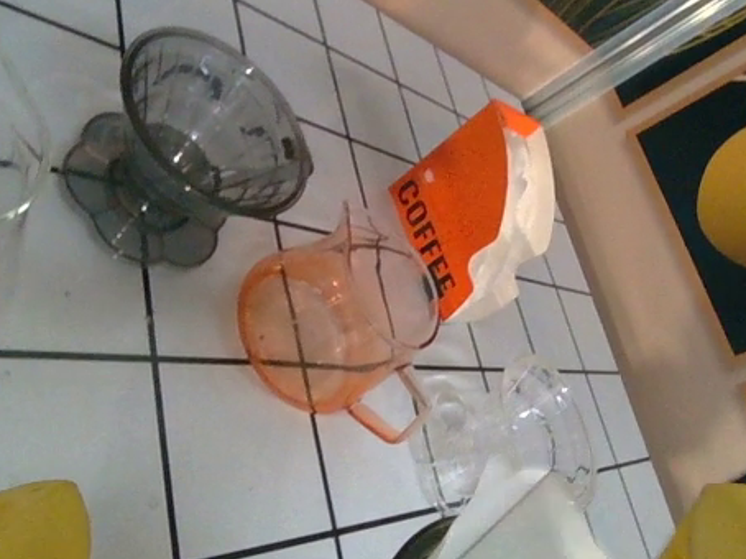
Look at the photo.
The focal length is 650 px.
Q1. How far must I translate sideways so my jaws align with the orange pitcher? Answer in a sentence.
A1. It's 3 cm left.

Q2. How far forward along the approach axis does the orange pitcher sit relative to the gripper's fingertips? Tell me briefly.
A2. 31 cm forward.

